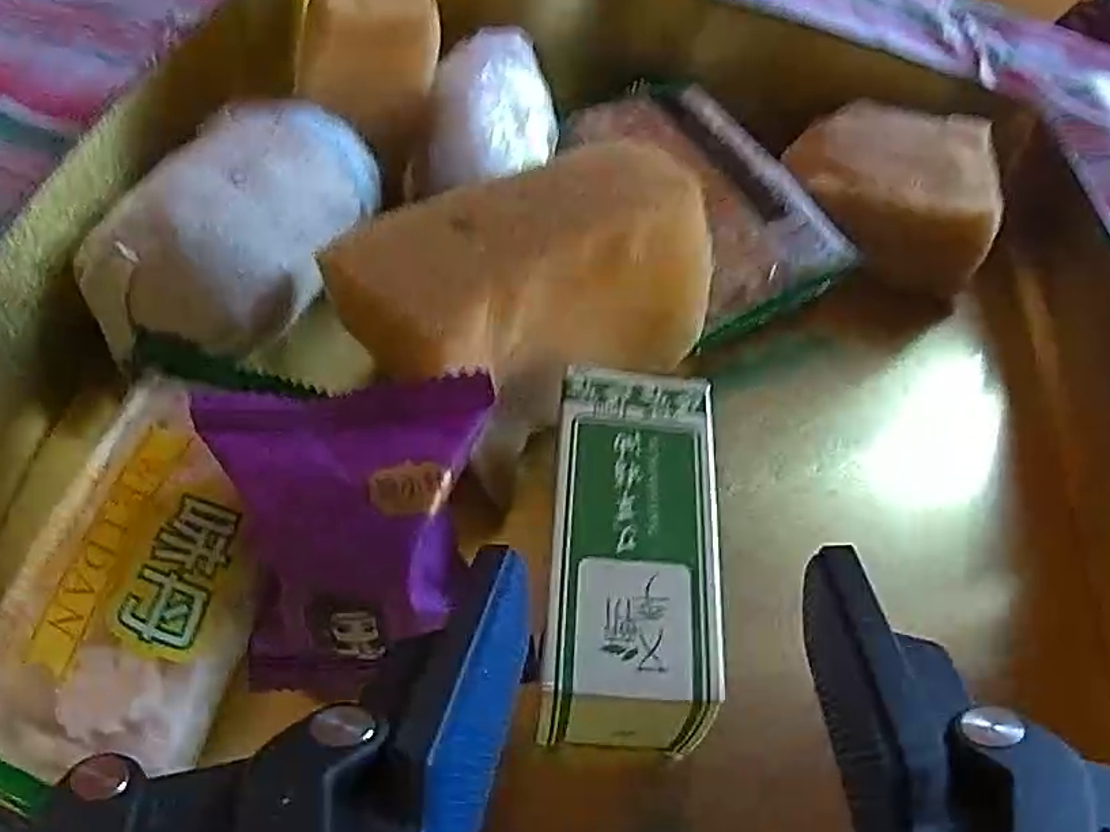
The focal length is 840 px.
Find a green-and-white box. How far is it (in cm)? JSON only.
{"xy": [633, 587], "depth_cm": 14.0}
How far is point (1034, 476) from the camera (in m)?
0.229
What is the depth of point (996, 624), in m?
0.193
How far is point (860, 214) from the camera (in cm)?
24.0
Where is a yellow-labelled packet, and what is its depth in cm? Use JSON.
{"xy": [112, 643], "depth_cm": 11.6}
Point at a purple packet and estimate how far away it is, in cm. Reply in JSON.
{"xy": [346, 484], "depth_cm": 13.1}
